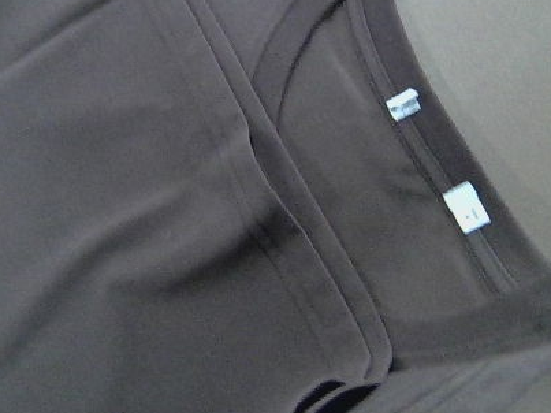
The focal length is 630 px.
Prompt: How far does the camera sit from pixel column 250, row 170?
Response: around 29.8 cm

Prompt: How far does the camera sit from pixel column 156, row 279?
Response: around 30.4 cm

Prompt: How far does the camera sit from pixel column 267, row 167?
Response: around 29.8 cm

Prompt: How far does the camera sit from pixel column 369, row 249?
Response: around 28.9 cm

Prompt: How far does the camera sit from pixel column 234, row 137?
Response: around 30.2 cm

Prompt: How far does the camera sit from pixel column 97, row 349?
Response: around 30.8 cm

